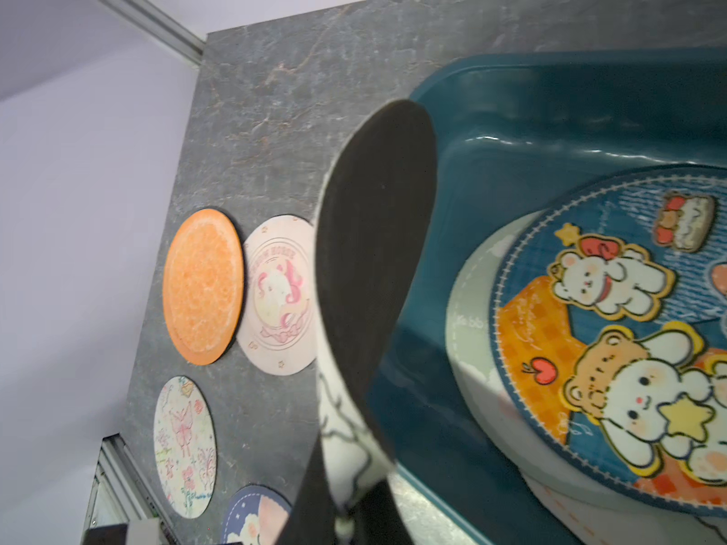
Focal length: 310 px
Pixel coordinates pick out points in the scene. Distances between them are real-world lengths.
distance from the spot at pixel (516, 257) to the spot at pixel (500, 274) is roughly 0.6 inches
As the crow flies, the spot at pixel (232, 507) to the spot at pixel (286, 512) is 4.0 inches.
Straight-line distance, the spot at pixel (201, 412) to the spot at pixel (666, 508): 18.6 inches.
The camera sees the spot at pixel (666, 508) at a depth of 7.5 inches.
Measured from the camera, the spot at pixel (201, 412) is 16.7 inches away.
